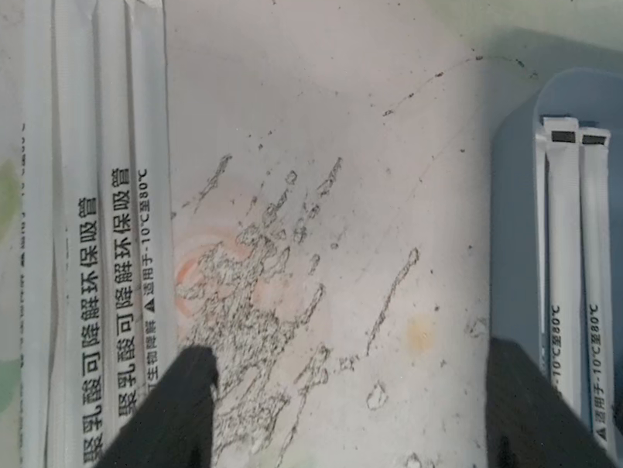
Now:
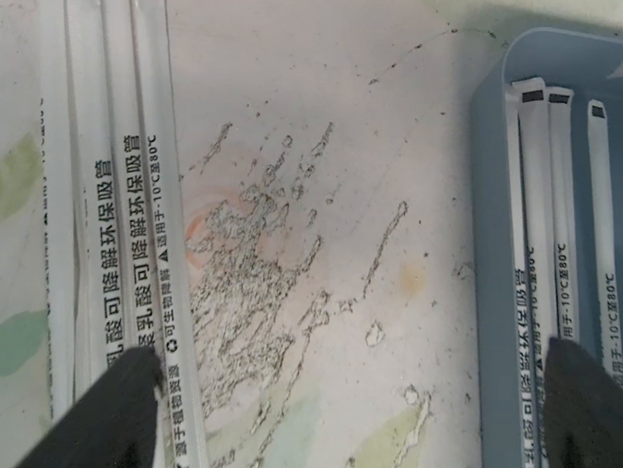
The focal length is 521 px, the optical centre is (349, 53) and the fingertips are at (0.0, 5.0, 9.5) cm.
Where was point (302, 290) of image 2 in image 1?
[300, 344]
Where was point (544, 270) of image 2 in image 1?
[571, 333]
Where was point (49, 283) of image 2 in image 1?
[24, 332]
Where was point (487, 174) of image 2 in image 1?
[509, 221]
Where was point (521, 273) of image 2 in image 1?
[544, 336]
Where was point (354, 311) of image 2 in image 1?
[355, 369]
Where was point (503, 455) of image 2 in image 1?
out of view
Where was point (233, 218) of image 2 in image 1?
[228, 262]
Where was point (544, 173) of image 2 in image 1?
[573, 224]
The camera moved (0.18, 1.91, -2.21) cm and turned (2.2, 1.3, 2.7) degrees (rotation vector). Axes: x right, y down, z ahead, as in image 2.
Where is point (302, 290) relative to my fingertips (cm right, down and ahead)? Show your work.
Same point in image 1: (300, 344)
Lens distortion: small
Corrected for the turn = (300, 344) rotated by (-2.2, -1.3, -2.7) degrees = (301, 374)
Disparity in y = 374 - 290 = 84 px
Pixels from centre = 374 - 53 = 321 px
Depth = (focal length * move down - pixels from centre * move ahead) / disparity = (521 * 1.91 - 321 * (-2.21)) / 84 = (995.11 - (-709.41)) / 84 = 1704.52 / 84 = 20.3 cm
Right of the camera ~ -1.8 cm
Down from the camera ~ 8.5 cm
From the fingertips = (right, down, depth) - fingertips = (-1.8, 8.5, 20.3) - (0.0, 5.0, 9.5) = (-1.8, 3.5, 10.8) cm
Between the fingers? no
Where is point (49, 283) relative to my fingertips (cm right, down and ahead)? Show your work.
Same point in image 1: (24, 332)
Lens distortion: small
Corrected for the turn = (24, 332) rotated by (-2.2, -1.3, -2.7) degrees = (14, 379)
Disparity in y = 379 - 283 = 96 px
Pixels from centre = 379 - 53 = 326 px
Depth = (focal length * move down - pixels from centre * move ahead) / disparity = (521 * 1.91 - 326 * (-2.21)) / 96 = (995.11 - (-720.46)) / 96 = 1715.57 / 96 = 17.9 cm
Right of the camera ~ -10.3 cm
Down from the camera ~ 7.3 cm
From the fingertips = (right, down, depth) - fingertips = (-10.3, 7.3, 17.9) - (0.0, 5.0, 9.5) = (-10.3, 2.3, 8.4) cm
Between the fingers? no
